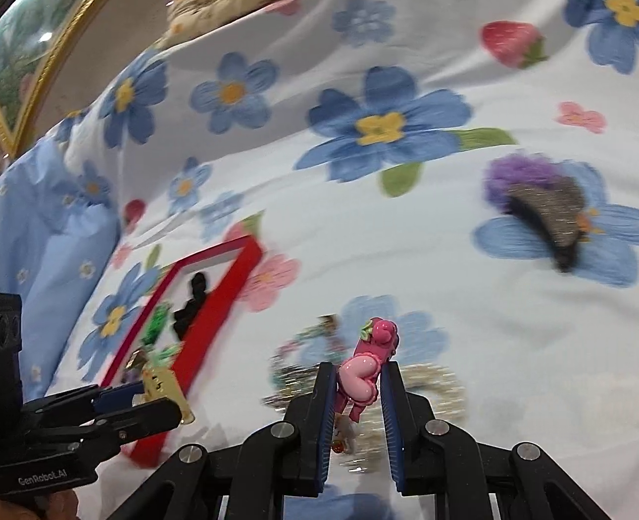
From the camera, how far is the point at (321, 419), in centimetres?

8.2 cm

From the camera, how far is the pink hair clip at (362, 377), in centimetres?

11.8 cm

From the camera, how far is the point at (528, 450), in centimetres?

5.5 cm

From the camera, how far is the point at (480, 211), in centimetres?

25.0 cm

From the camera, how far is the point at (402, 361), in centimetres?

18.6 cm

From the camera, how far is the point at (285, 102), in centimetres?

50.2 cm

